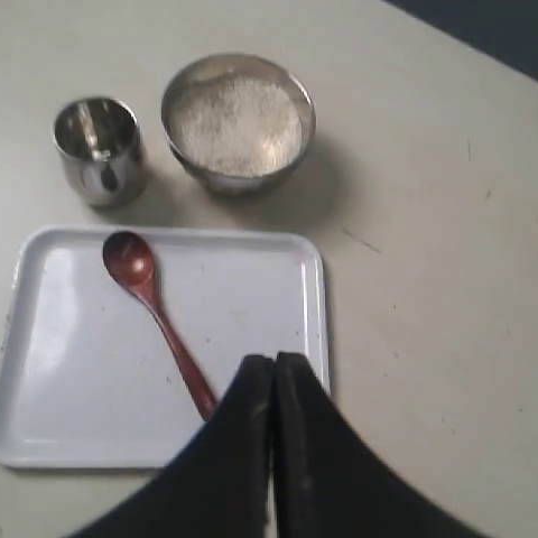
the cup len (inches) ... 3.7
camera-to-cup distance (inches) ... 19.3
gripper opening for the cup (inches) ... 2.6
